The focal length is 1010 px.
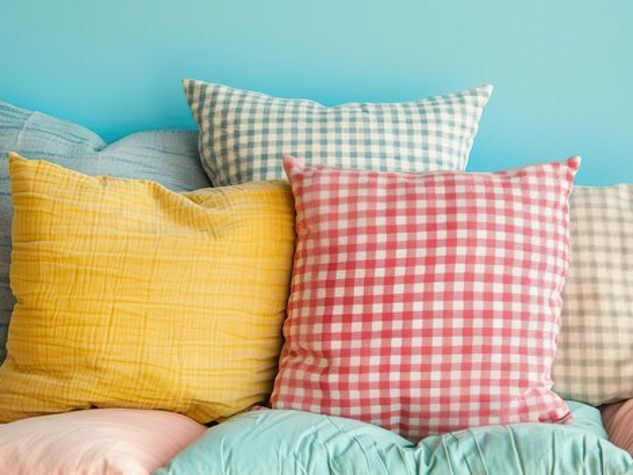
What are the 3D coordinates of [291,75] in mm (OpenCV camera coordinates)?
(-50, -327, 2042)

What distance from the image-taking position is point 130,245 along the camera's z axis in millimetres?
1581

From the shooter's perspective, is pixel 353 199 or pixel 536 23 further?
pixel 536 23

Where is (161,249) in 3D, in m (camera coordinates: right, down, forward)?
(-0.24, 0.02, 1.58)

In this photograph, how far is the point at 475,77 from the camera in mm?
2006

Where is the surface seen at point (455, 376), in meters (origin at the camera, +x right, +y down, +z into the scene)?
(0.20, 0.20, 1.49)

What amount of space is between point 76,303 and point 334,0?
0.84 metres

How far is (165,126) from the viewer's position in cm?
208

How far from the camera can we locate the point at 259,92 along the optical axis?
80.0 inches

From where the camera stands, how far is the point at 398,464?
4.25 ft

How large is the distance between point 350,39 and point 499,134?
1.15 feet

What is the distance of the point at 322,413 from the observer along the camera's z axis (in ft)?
4.97

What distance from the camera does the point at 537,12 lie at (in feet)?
6.50

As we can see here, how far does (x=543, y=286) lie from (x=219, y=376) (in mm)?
514

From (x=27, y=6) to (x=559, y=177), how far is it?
3.79ft

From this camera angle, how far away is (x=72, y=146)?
1.93m

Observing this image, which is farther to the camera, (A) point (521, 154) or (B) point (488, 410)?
(A) point (521, 154)

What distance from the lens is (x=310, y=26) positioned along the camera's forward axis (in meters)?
2.03

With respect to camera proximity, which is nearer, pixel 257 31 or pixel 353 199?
pixel 353 199

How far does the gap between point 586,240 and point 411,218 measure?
0.33 meters

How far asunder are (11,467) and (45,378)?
32cm
